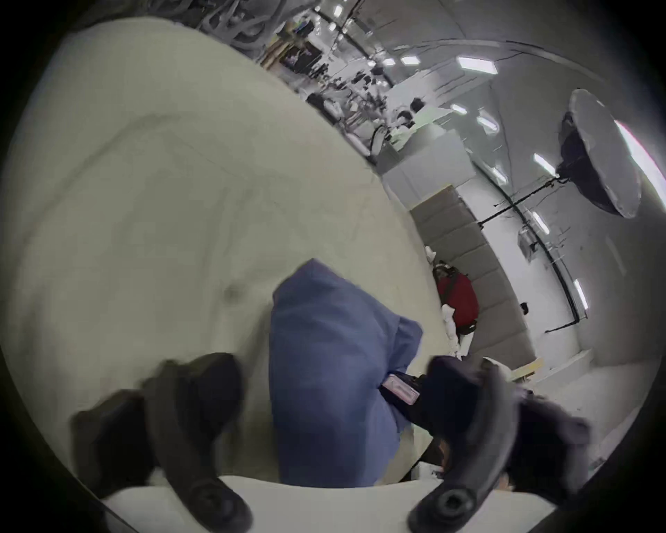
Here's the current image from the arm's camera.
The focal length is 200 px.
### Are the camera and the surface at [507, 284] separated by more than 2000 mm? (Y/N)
N

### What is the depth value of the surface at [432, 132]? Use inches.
about 102.4 in

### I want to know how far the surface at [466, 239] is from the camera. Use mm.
about 903 mm

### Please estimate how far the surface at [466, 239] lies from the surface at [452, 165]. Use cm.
about 263.3 cm

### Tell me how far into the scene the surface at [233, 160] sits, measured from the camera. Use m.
about 0.176 m

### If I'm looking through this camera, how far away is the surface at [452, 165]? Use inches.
about 103.3 in

